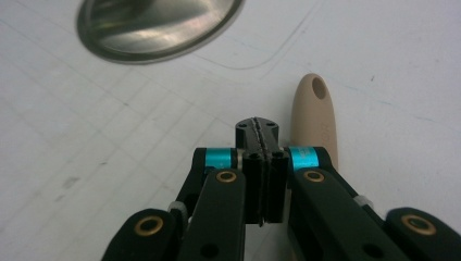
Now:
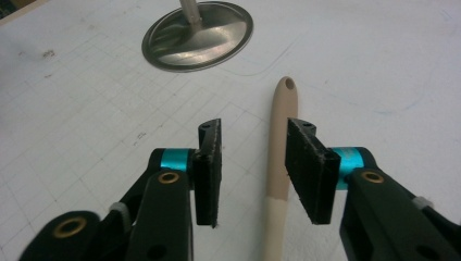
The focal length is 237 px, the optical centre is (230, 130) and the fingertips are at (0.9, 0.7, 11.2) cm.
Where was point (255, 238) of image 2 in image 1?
out of view
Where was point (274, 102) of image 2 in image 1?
[295, 117]
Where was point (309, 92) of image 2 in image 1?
[346, 97]
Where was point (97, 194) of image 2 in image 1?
out of view
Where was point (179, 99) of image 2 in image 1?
[135, 113]
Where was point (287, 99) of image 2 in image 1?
[317, 114]
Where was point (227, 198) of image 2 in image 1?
out of view
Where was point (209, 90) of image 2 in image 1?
[182, 97]
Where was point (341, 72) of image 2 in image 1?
[395, 60]
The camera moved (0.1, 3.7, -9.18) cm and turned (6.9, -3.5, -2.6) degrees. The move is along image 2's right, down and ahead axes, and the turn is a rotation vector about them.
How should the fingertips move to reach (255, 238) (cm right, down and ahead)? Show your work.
Same point in image 1: out of view, so can't triangulate
Depth by eye ≈ 16.2 cm
Right of the camera = (x - centre x) * depth / focal length = (255 - 230) * 16.2 / 237 = 1.7 cm
Down from the camera = (y - centre y) * depth / focal length = (238 - 130) * 16.2 / 237 = 7.4 cm
Offset = (right, down, depth) - fingertips = (1.7, 7.4, 16.2) - (0.9, 0.7, 11.2) = (0.8, 6.7, 5.0) cm
Between the fingers? no
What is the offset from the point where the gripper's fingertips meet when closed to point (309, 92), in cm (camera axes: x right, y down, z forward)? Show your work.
Same point in image 1: (346, 97)
Lens distortion: small
Corrected for the turn = (346, 97) rotated by (-6.9, 3.5, 2.6) degrees = (364, 131)
Parallax in x = 364 - 309 = 55 px
Pixels from centre = 364 - 230 = 134 px
Depth = (focal length * move right - pixels from centre * move ahead) / parallax = (237 * 0.1 - 134 * (-9.18)) / 55 = (23.7 - (-1230.12)) / 55 = 1253.82 / 55 = 22.8 cm
Right of the camera = (x - centre x) * depth / focal length = (309 - 230) * 22.8 / 237 = 7.6 cm
Down from the camera = (y - centre y) * depth / focal length = (92 - 130) * 22.8 / 237 = -3.7 cm
Offset = (right, down, depth) - fingertips = (7.6, -3.7, 22.8) - (0.9, 0.7, 11.2) = (6.7, -4.4, 11.6) cm
Between the fingers? no
